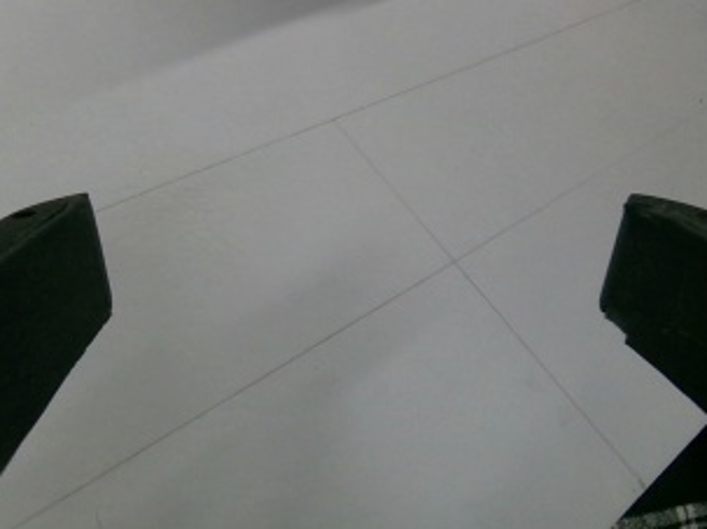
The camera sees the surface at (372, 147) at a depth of 247mm.
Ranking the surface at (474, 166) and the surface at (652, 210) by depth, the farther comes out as the surface at (474, 166).
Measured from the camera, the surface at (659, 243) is 81mm away.
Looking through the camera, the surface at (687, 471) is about 198mm away.
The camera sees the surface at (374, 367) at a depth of 192mm.
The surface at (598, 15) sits 348mm from the camera.
